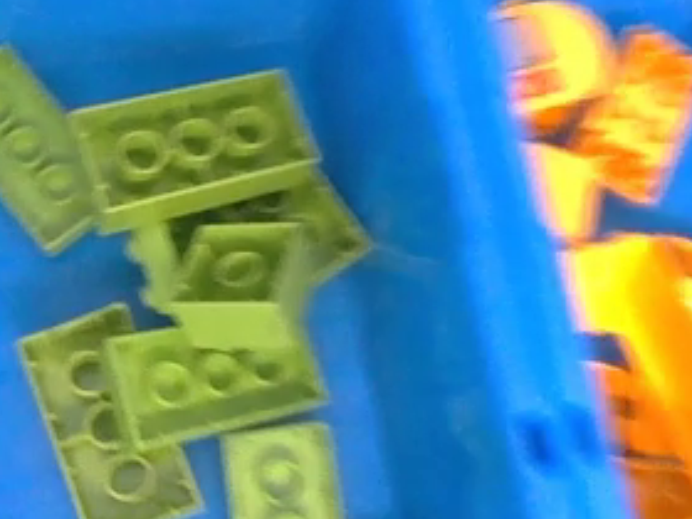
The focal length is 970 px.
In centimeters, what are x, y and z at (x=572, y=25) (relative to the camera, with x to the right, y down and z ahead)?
(7.8, -8.1, 33.1)

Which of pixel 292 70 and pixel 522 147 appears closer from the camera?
pixel 522 147

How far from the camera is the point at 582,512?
0.676 ft

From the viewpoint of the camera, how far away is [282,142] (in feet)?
0.95

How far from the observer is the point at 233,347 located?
27.5cm

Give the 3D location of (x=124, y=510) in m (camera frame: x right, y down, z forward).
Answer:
(-0.062, 0.070, 0.274)

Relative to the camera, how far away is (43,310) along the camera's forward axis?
0.999 feet

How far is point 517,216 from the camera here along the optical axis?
22.3 centimetres

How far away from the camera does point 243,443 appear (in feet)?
0.96

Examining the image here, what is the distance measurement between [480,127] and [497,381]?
6.0 centimetres

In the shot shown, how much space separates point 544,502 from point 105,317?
0.14 m

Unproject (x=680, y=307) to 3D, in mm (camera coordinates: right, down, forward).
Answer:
(105, 15, 299)

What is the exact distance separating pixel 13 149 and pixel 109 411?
8.9 cm

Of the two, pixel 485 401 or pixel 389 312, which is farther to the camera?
pixel 389 312

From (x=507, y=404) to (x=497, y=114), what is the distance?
0.224 ft

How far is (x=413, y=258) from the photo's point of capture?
10.27 inches

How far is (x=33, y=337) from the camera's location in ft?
0.91

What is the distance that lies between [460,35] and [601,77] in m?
0.12

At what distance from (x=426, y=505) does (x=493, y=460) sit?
0.06m

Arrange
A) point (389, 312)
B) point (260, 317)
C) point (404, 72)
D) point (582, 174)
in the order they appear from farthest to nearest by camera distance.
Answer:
1. point (582, 174)
2. point (389, 312)
3. point (260, 317)
4. point (404, 72)

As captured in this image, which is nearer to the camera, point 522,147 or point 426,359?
point 522,147

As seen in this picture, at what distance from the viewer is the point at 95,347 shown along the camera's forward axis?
0.28 meters

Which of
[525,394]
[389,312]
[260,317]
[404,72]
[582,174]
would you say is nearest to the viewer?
[525,394]
